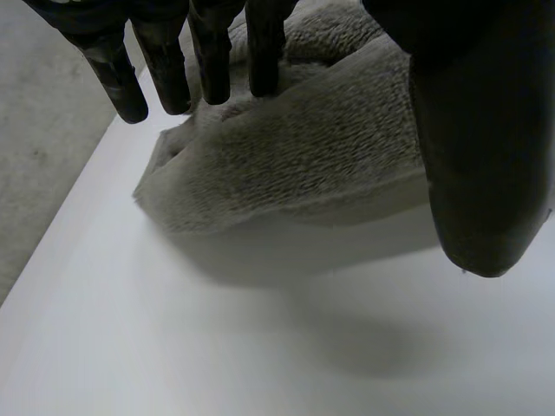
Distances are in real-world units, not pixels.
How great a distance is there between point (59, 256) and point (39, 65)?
0.391 metres

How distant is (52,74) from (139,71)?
0.213 m

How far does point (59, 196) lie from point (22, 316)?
0.779ft

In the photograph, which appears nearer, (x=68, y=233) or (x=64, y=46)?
(x=68, y=233)

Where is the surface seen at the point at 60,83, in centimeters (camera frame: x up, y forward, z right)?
(25.0, 66.0, -42.7)

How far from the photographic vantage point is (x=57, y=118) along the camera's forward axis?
64.0cm

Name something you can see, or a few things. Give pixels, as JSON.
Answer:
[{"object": "table", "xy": [260, 347]}, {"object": "towel", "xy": [321, 156]}]

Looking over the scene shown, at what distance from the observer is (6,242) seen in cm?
53.3

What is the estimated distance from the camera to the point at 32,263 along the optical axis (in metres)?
0.531

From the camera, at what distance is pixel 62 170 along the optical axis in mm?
627

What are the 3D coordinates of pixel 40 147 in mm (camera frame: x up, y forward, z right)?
(113, 604, -426)

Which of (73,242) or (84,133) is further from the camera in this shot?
(84,133)

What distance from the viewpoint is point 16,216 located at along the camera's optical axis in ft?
1.805

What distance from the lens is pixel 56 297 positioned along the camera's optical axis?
0.429 metres

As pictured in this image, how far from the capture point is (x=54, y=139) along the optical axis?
62.7 cm

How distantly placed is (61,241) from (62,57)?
399 mm

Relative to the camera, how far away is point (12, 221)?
0.545 metres
